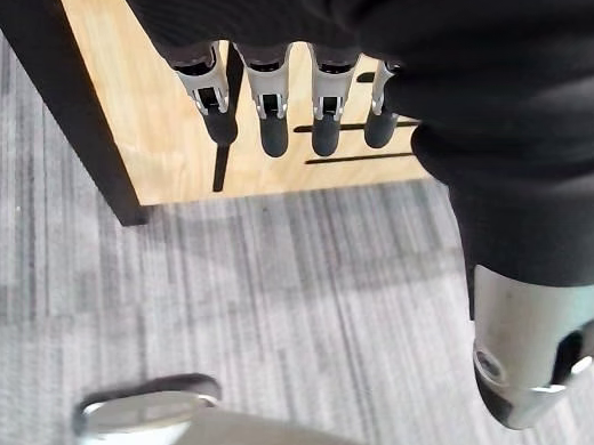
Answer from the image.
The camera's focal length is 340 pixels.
The vector from point (255, 411) to the produce stand near (163, 122) has a length of 43.7cm.
Between point (209, 272) and the produce stand near (163, 122), the nearer to the camera turns out to be the produce stand near (163, 122).
The image puts point (559, 346) at a depth of 8.1cm.
